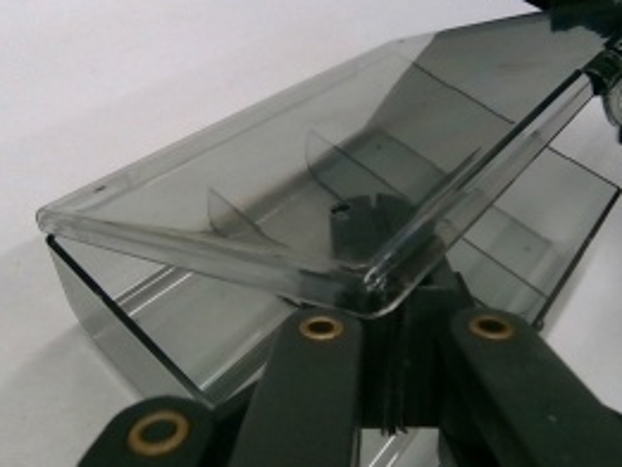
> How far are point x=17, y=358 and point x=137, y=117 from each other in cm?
around 13.0 cm
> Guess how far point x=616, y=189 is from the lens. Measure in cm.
around 21.1 cm
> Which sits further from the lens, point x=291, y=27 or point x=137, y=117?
point x=291, y=27
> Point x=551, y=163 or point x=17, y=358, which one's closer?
point x=17, y=358
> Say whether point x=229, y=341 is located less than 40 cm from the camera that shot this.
yes
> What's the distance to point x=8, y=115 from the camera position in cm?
around 24.2 cm
